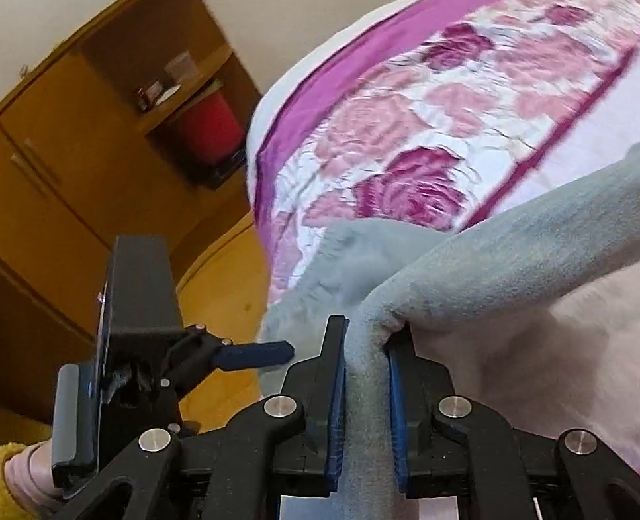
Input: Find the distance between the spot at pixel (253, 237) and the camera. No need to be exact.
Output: 131 cm
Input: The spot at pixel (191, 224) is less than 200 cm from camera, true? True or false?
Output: true
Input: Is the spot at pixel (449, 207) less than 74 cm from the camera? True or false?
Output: true
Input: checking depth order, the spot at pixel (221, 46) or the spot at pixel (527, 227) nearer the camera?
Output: the spot at pixel (527, 227)
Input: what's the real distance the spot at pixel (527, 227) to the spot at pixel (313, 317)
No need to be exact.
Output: 23 cm
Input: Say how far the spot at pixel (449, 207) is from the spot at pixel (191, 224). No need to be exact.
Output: 115 cm
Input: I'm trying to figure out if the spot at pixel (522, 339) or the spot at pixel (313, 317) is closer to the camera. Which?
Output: the spot at pixel (522, 339)
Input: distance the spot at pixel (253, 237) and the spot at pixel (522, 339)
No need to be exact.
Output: 115 cm
